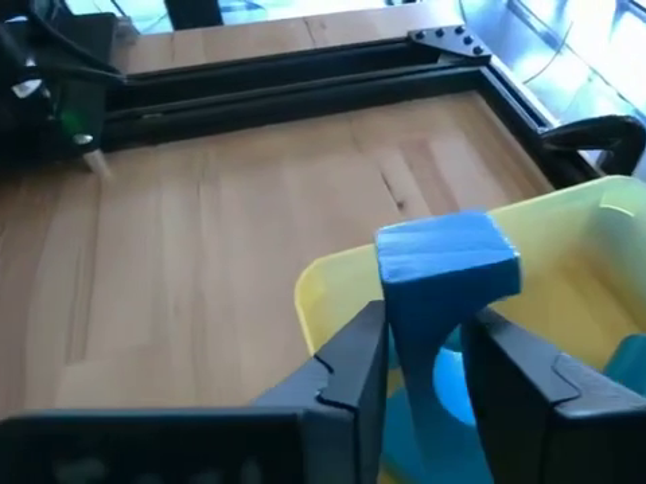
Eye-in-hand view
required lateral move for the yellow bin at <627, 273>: right
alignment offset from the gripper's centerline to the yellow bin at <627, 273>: 4.9 inches right, 1.8 inches down
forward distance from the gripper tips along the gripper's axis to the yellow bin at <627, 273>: 5.0 inches
